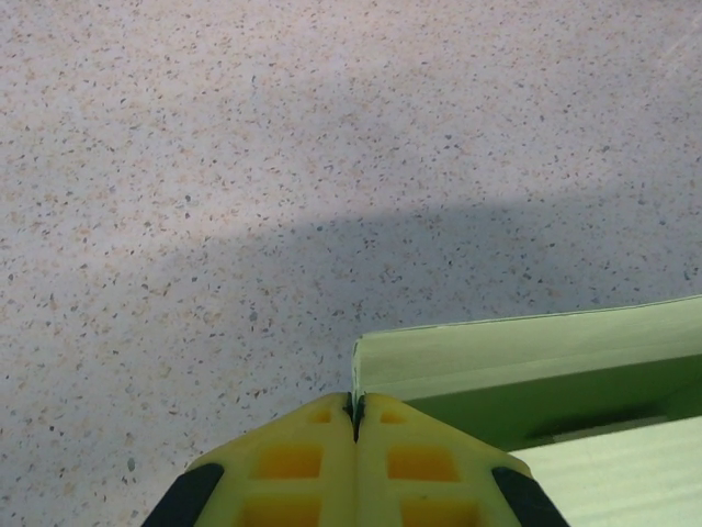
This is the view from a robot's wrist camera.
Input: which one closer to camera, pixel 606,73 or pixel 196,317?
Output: pixel 196,317
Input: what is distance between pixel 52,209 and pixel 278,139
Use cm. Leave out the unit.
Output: 13.7
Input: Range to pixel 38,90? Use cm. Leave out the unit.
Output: 27.8
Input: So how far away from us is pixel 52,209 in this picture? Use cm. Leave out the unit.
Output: 24.2
